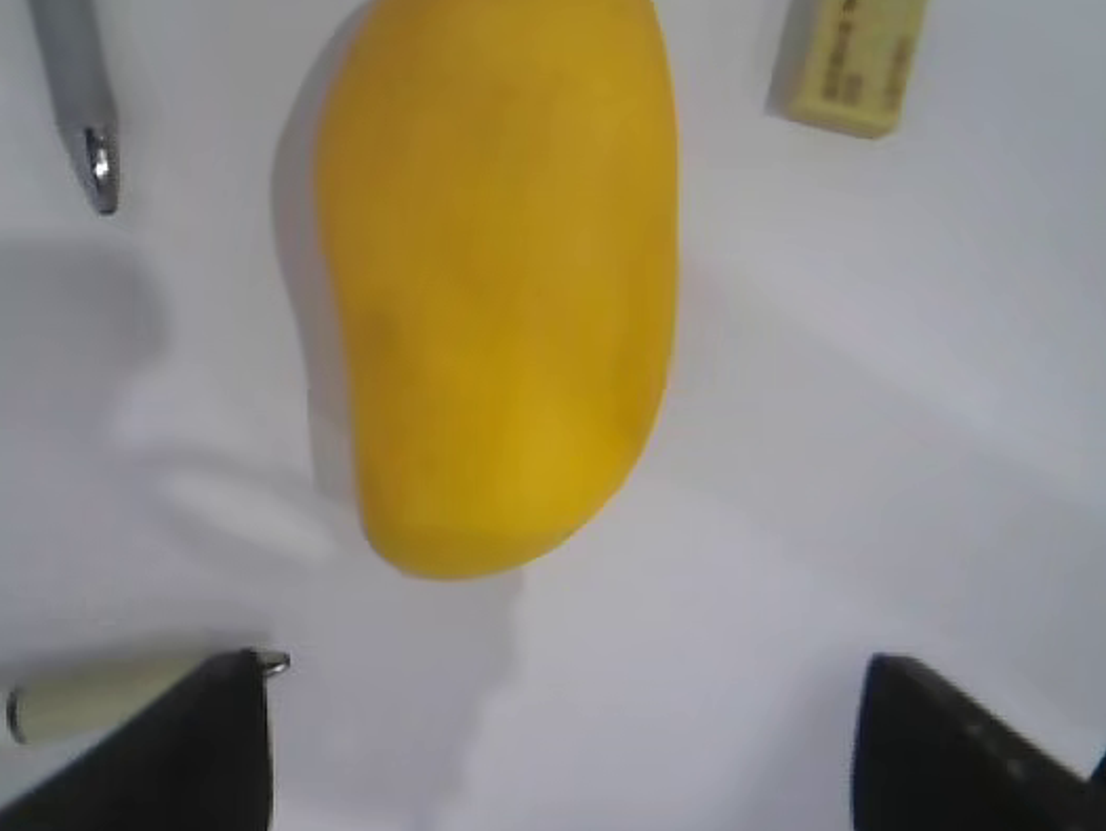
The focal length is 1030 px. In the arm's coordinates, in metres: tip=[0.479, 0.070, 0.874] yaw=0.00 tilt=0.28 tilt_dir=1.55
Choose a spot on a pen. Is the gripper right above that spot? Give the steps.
Pen: pixel (80, 70)
Going straight down, the gripper lands at: (548, 576)
Error right in the picture ≈ -0.092 m
Error up in the picture ≈ 0.102 m
Picture right, in the arm's axes = (cos(yaw), sin(yaw)) = (cos(0.00), sin(0.00)) = (1.000, 0.000)
Picture up, in the arm's axes = (-sin(yaw), cos(yaw)) = (0.000, 1.000)
Move = error right × picture right + error up × picture up = -0.092 × (1.000, 0.000) + 0.102 × (0.000, 1.000) = (-0.092, 0.102) m
New position = tip + move = (0.479, 0.070) + (-0.092, 0.102) = (0.387, 0.172) m
Length of the move = √((-0.092)² + 0.102²) = 0.137 m
Lined up (within 0.02 m)? 0.137 ≥ 0.02, so no
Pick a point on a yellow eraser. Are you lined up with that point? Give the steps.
Yellow eraser: pixel (865, 36)
Going straight down, the gripper lands at: (548, 576)
Error right in the picture ≈ 0.062 m
Error up in the picture ≈ 0.111 m
Picture right, in the arm's axes = (cos(yaw), sin(yaw)) = (cos(0.00), sin(0.00)) = (1.000, 0.000)
Picture up, in the arm's axes = (-sin(yaw), cos(yaw)) = (0.000, 1.000)
Move = error right × picture right + error up × picture up = 0.062 × (1.000, 0.000) + 0.111 × (0.000, 1.000) = (0.062, 0.111) m
New position = tip + move = (0.479, 0.070) + (0.062, 0.111) = (0.541, 0.181) m
Length of the move = √(0.062² + 0.111²) = 0.127 m
Lined up (within 0.02 m)? 0.127 ≥ 0.02, so no
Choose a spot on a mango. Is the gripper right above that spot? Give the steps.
Mango: pixel (497, 154)
Going straight down, the gripper lands at: (548, 576)
Error right in the picture ≈ -0.010 m
Error up in the picture ≈ 0.079 m
Picture right, in the arm's axes = (cos(yaw), sin(yaw)) = (cos(0.00), sin(0.00)) = (1.000, 0.000)
Picture up, in the arm's axes = (-sin(yaw), cos(yaw)) = (0.000, 1.000)
Move = error right × picture right + error up × picture up = -0.010 × (1.000, 0.000) + 0.079 × (0.000, 1.000) = (-0.010, 0.079) m
New position = tip + move = (0.479, 0.070) + (-0.010, 0.079) = (0.469, 0.149) m
Length of the move = √((-0.010)² + 0.079²) = 0.080 m
Lined up (within 0.02 m)? 0.080 ≥ 0.02, so no
